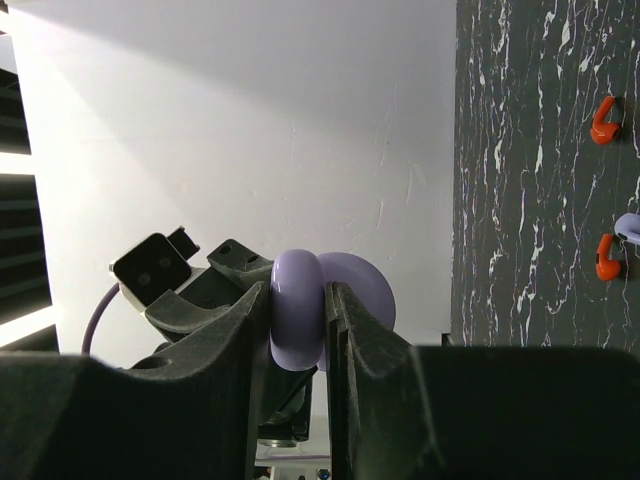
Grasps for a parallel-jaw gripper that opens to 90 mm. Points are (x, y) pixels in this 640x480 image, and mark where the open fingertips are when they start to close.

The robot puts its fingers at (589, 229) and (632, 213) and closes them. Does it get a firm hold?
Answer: No

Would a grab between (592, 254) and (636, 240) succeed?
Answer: Yes

